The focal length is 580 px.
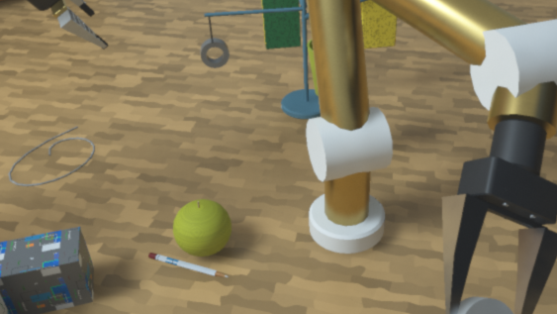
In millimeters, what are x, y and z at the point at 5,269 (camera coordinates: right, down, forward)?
(-334, 138, 742)

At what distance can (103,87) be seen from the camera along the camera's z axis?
4.205ft

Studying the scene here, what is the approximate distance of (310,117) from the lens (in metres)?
1.13

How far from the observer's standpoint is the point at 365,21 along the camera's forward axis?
108.2 centimetres

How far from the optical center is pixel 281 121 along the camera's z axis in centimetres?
113.5

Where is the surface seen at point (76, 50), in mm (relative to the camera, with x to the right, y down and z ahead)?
(-485, -258, 1445)

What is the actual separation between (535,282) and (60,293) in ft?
1.88

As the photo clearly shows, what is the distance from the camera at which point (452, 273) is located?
0.50 meters

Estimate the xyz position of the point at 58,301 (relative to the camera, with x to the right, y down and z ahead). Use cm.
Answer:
(-28.3, 18.7, 77.7)

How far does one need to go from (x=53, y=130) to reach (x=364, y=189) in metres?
0.66

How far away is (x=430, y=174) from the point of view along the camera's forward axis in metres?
0.97

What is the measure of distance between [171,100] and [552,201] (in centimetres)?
85.1

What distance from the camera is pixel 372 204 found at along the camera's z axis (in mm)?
866

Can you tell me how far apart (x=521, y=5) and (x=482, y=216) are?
48.93 inches

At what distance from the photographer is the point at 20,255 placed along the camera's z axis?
762 millimetres

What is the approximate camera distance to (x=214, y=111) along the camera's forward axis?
1.18m
